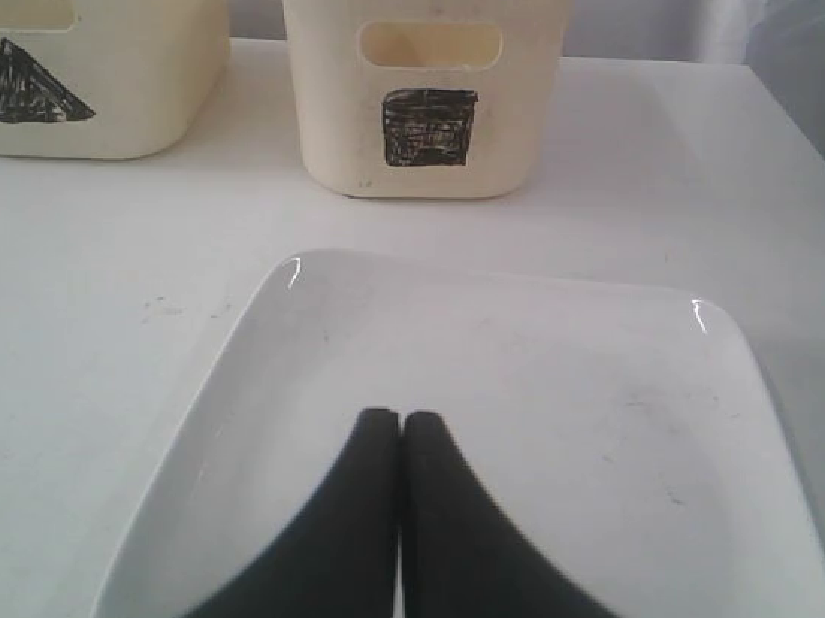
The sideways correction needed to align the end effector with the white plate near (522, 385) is six centimetres right.
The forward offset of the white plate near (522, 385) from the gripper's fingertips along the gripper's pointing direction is twenty-one centimetres.
